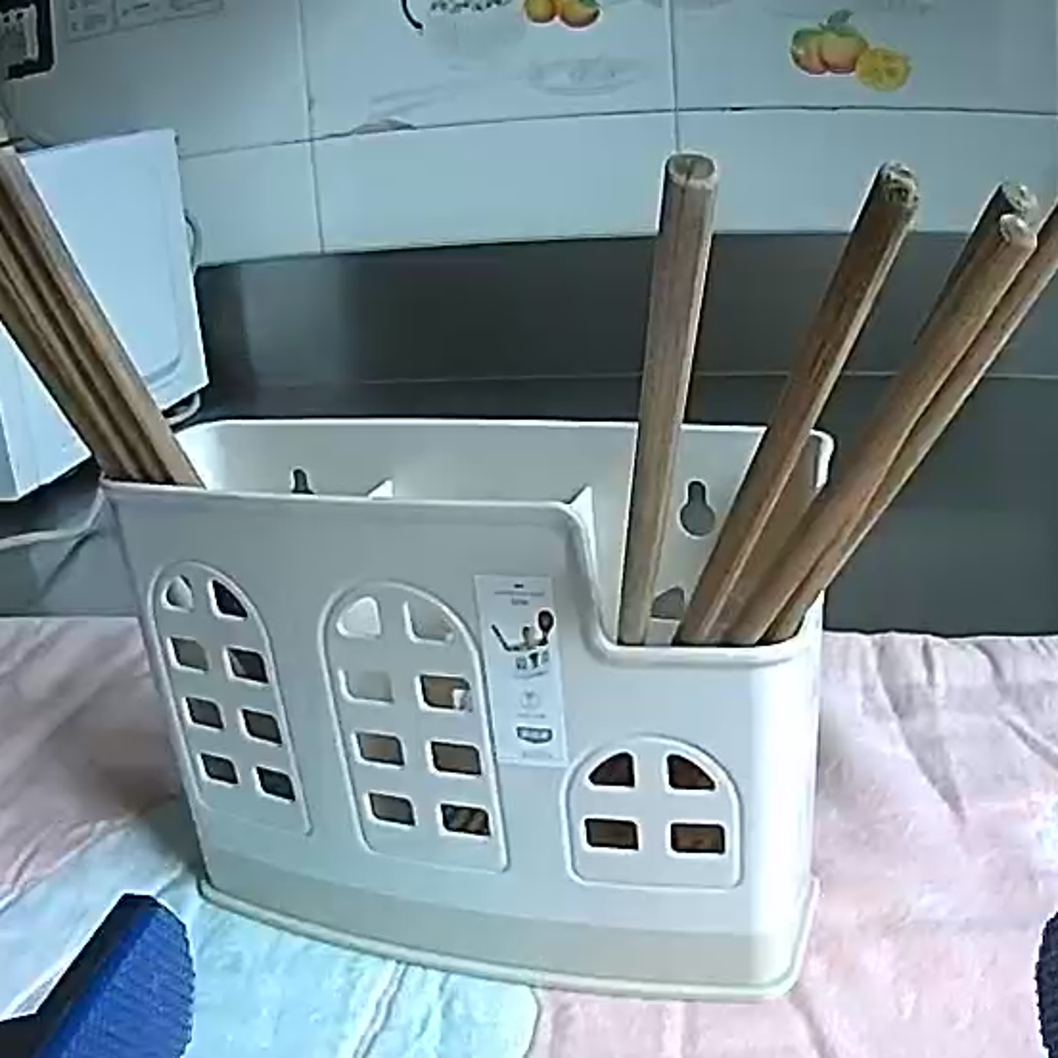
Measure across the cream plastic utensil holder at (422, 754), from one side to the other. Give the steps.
True size ≈ 15.6 cm
Opposite edges: (456, 967), (469, 421)
Size in pixels = √((469 − 456)² + (967 − 421)²) = 546 px
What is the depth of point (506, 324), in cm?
102.0
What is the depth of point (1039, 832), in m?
0.36
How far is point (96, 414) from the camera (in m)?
0.29
